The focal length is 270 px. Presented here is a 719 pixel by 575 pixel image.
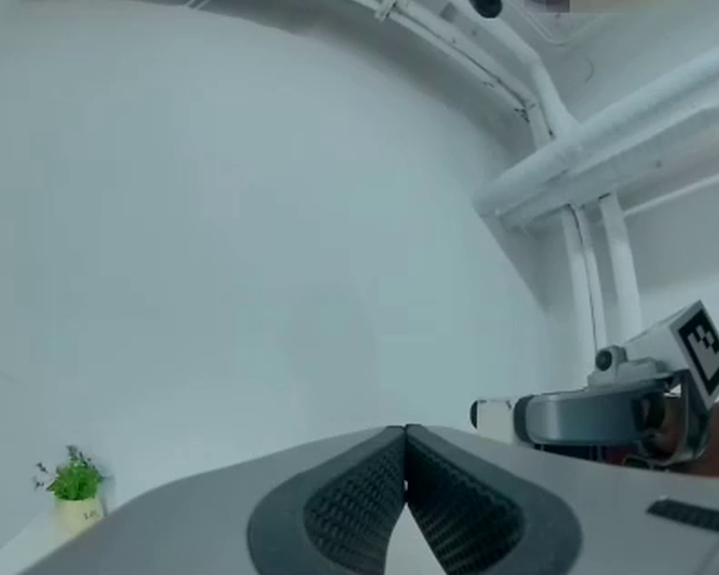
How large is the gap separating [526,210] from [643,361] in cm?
129.2

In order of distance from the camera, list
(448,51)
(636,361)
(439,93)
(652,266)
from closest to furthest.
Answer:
1. (636,361)
2. (652,266)
3. (448,51)
4. (439,93)

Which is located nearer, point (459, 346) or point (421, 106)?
point (459, 346)

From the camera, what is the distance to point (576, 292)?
0.979m

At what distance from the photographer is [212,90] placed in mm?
855

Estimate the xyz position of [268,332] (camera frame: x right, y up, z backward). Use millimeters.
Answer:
(-253, -121, -751)

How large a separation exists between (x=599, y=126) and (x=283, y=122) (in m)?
1.133

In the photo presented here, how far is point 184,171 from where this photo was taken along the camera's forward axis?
2.498ft

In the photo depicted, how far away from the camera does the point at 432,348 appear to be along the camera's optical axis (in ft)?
3.110

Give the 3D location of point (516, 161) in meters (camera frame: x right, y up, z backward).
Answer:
(0.987, 0.848, -1.525)

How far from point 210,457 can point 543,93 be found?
5.945ft

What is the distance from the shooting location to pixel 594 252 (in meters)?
0.953

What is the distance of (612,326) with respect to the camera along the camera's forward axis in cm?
87.2

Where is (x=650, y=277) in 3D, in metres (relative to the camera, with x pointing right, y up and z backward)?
(1.327, 0.071, -0.846)

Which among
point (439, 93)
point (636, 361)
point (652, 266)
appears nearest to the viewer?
point (636, 361)

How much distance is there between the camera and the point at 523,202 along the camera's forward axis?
1.170 metres

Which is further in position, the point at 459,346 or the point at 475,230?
the point at 475,230

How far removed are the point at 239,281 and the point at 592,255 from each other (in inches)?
53.62

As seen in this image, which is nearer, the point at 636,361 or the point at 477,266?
the point at 636,361

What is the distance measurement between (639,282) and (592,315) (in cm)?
35.8

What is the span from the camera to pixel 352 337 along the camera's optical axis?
0.842 meters

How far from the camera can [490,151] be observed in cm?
144.8

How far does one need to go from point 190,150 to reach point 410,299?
883 millimetres
